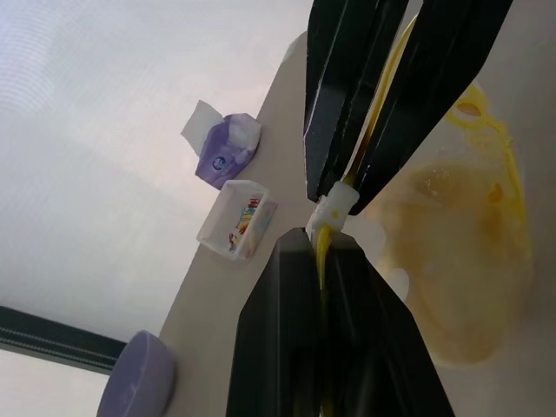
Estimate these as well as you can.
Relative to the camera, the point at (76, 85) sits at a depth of 69.4 centimetres.
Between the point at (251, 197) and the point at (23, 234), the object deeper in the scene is the point at (23, 234).
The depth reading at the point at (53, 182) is 70.8 centimetres.
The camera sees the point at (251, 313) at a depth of 6.7 centimetres.
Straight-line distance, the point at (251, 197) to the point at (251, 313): 45.3 centimetres.
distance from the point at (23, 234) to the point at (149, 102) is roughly 38.0 centimetres
